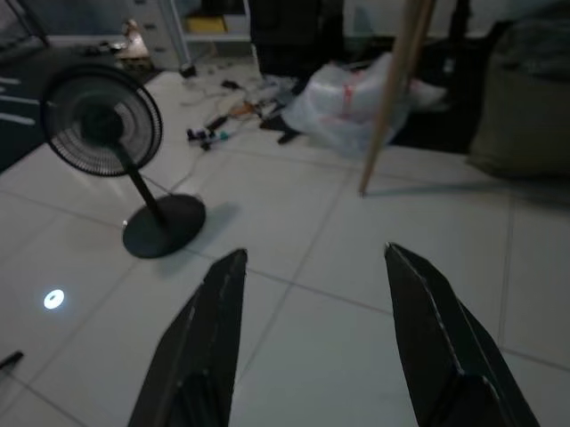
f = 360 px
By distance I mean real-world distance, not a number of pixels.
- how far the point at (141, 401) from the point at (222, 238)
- Around 1061 millimetres.
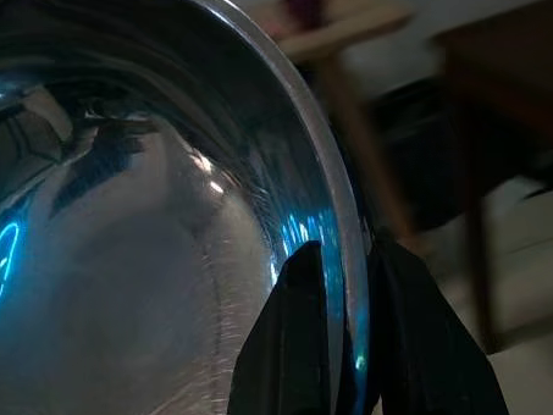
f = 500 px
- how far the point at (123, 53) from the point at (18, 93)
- Around 37 millimetres.
